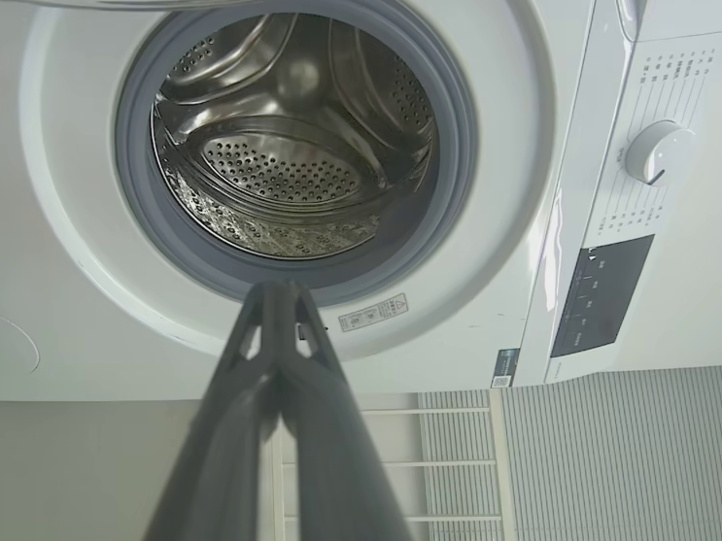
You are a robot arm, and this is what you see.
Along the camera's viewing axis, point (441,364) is 59.8 centimetres out.
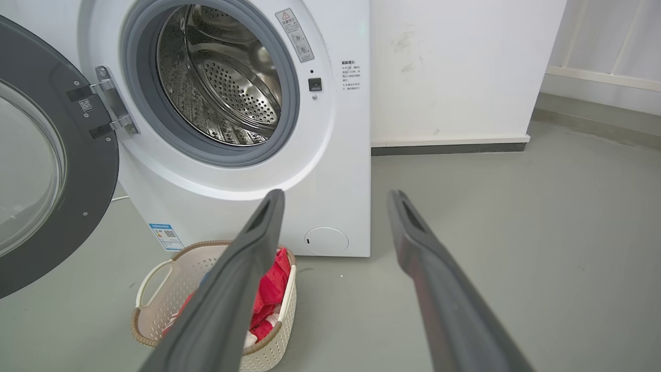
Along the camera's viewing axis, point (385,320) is 59.1 centimetres out.
